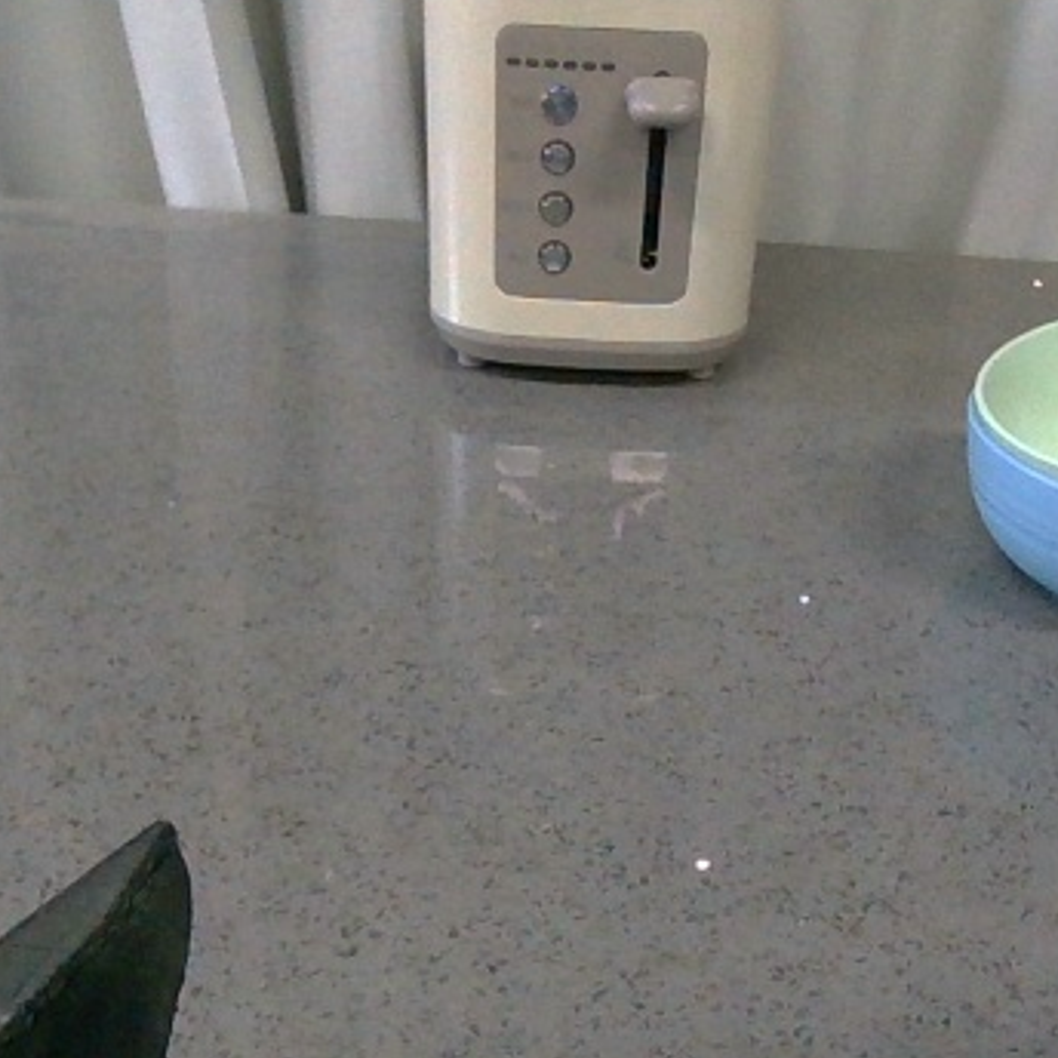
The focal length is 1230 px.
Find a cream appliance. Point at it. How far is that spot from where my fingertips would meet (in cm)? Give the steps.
Where the fingertips would meet: at (681, 870), depth ~ 10.2 cm
Cream appliance: at (598, 41), depth ~ 49.2 cm
Ahead = object depth - fingertip depth = 49.2 - 10.2 = 39.0 cm
Right of the fingertips ~ 0.1 cm
Down from the fingertips ~ -25.1 cm
Distance = sqrt(ahead**2 + right**2 + down**2) = sqrt(39.0**2 + 0.1**2 + (-25.1)**2) = 46.4 cm
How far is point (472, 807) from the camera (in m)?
0.33
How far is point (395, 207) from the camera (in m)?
0.80
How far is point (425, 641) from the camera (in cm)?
39.7
